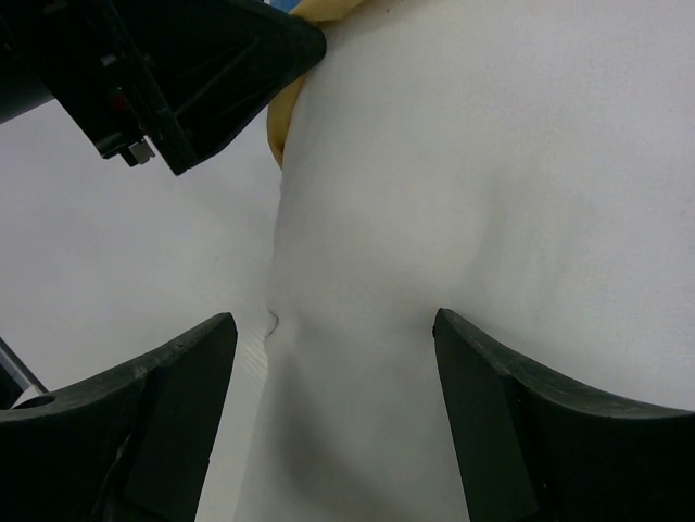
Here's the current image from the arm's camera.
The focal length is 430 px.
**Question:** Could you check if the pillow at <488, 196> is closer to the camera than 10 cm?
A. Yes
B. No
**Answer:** B. No

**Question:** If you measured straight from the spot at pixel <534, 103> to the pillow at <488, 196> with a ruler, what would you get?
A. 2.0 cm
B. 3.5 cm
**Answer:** B. 3.5 cm

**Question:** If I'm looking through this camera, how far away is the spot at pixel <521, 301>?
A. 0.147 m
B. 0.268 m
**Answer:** A. 0.147 m

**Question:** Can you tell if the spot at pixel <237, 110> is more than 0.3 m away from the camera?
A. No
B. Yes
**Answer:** A. No

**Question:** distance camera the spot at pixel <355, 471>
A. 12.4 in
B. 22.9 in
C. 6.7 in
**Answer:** C. 6.7 in

